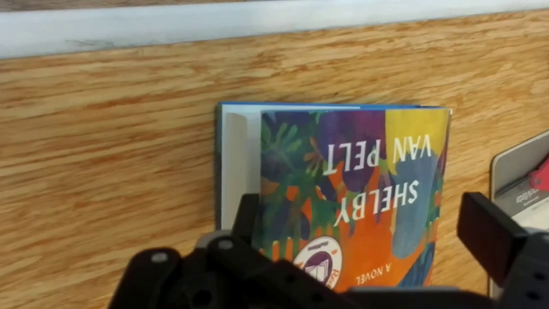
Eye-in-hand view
Query: Say which is nearer to the lens: the spot at (419, 19) or the Shelby Van Pelt hardcover at (358, 168).
(A) the Shelby Van Pelt hardcover at (358, 168) (B) the spot at (419, 19)
Result: (A)
Query: Say which is nearer to the lens: the spot at (215, 104) or the spot at (474, 150).
(A) the spot at (215, 104) (B) the spot at (474, 150)
Result: (A)
Query: How far away from the viewer does the spot at (81, 109) sit?
(A) 6.5 in (B) 4.2 in (C) 2.7 in
Result: (A)
Query: Depth estimate for the spot at (107, 151), please.
(A) 12.5 in (B) 6.8 in
Result: (B)
Query: What's the spatial distance between the Shelby Van Pelt hardcover at (358, 168) and the spot at (474, 150)?
(A) 7.1 in (B) 10.2 in
Result: (A)
Query: Please tell me the depth of the spot at (83, 222) as seen from the camera.
(A) 1.7 in (B) 0.9 in (C) 6.8 in (D) 3.4 in
Result: (C)
Query: If I'm looking through this camera, how far away is the spot at (222, 110)?
(A) 7.3 in (B) 13.5 in
Result: (A)
Query: Work out how far the spot at (222, 110) is from the spot at (83, 222).
(A) 1.3 in (B) 5.1 in (C) 3.3 in (D) 2.1 in
Result: (C)
